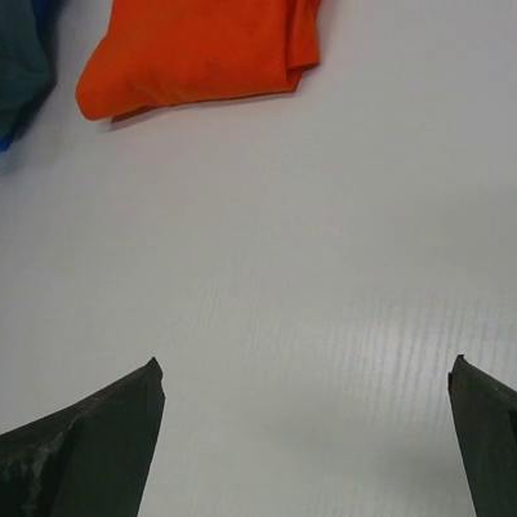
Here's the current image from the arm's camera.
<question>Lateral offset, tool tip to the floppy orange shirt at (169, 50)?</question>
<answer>Left 0.100 m</answer>
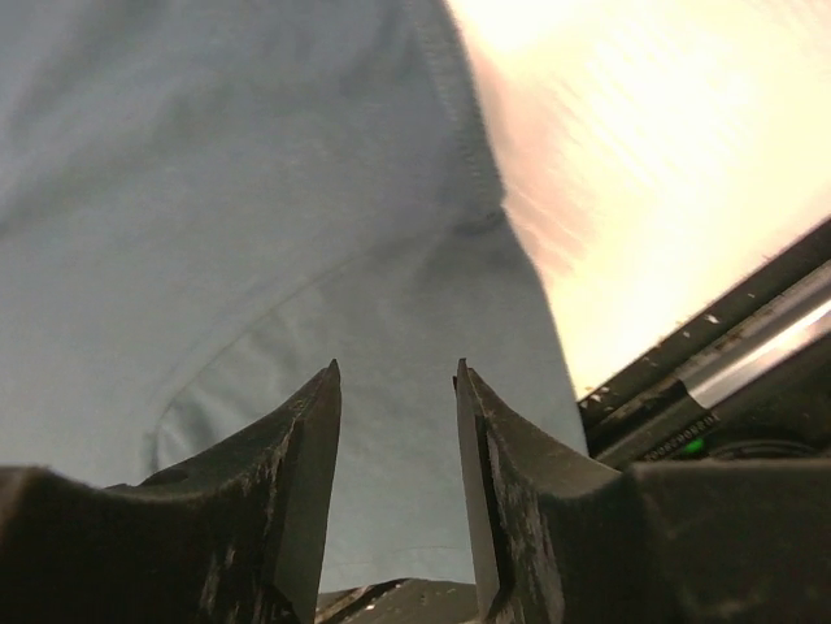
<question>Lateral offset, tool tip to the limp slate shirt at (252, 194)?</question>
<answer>Left 0.052 m</answer>
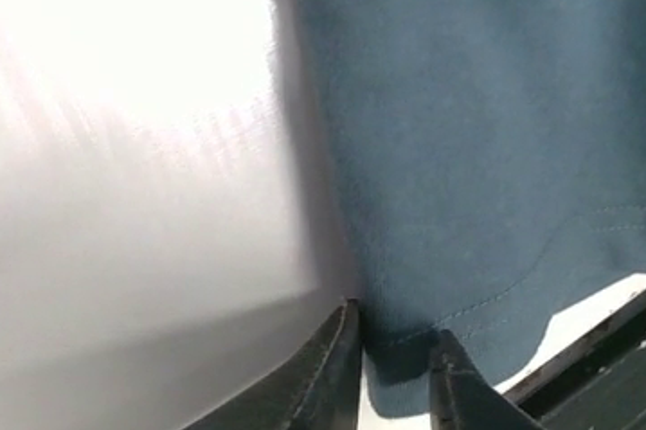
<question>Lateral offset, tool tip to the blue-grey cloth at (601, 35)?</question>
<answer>Right 0.046 m</answer>
